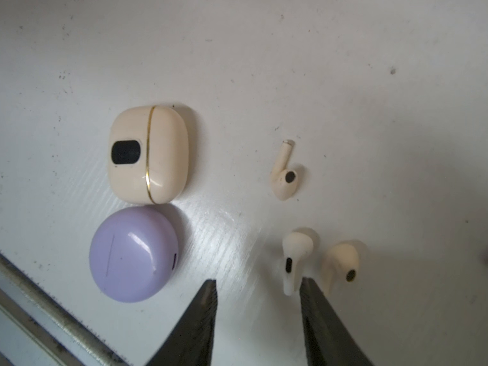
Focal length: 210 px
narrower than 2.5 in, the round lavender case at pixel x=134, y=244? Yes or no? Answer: Yes
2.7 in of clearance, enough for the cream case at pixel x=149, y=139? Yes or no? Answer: Yes
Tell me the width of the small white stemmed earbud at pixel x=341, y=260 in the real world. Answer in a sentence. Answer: The width across the small white stemmed earbud at pixel x=341, y=260 works out to 0.9 in.
